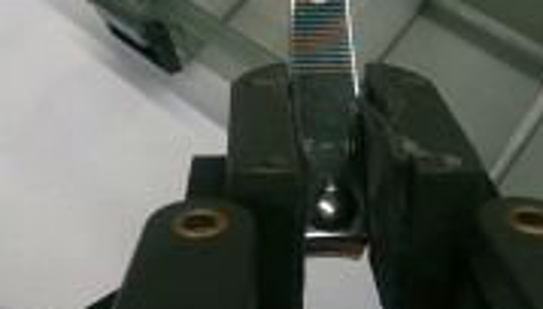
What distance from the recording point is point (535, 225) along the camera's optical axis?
71 mm

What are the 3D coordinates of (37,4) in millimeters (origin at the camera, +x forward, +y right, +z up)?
(221, -78, 51)

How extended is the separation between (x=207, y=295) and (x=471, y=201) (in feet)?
0.108

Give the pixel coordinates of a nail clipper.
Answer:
(317,71)

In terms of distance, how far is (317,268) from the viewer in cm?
17.9

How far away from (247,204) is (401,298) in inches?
0.86

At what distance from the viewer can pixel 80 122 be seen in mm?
202

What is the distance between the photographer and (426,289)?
0.260 feet

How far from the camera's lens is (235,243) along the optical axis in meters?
0.069

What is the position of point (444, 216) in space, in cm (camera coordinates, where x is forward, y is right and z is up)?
(7.6, 2.0, -0.7)

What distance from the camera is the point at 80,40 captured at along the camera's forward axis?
0.700 ft

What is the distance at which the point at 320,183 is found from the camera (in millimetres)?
93

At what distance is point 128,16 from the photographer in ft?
0.583

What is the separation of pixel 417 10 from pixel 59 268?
0.130 metres

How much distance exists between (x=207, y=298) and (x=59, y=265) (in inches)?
5.37
